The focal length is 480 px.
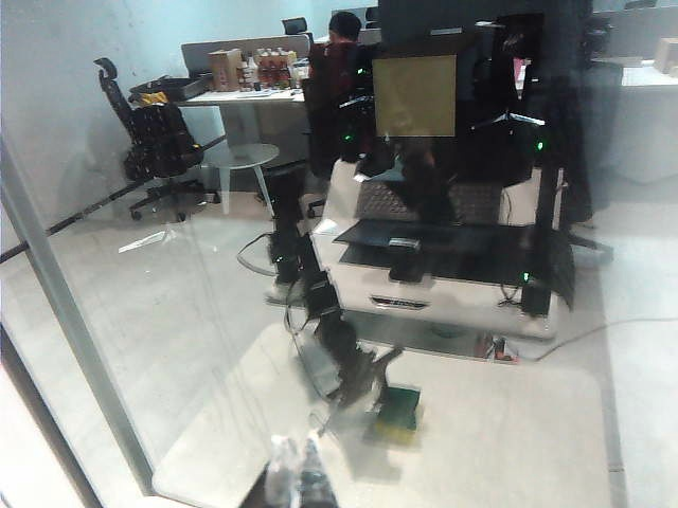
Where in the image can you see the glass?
(160, 316)

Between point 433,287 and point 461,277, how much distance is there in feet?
0.285

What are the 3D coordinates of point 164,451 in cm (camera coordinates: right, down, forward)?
(-33.7, 37.2, 90.5)

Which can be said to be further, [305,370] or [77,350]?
[305,370]

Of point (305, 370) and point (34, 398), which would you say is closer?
point (34, 398)

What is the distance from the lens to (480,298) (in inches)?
45.22

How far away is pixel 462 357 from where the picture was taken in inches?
40.38

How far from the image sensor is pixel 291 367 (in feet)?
3.436

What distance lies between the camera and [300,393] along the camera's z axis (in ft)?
3.213

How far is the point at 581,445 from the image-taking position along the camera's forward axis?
815 millimetres

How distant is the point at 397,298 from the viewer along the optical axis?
3.877ft

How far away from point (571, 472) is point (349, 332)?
41.7 centimetres

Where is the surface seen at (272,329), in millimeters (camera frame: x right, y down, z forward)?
(-176, 189, 1175)

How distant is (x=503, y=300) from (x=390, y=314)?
0.882ft

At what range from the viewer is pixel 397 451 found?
833mm

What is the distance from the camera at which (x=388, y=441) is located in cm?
85.1

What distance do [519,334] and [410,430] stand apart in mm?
348
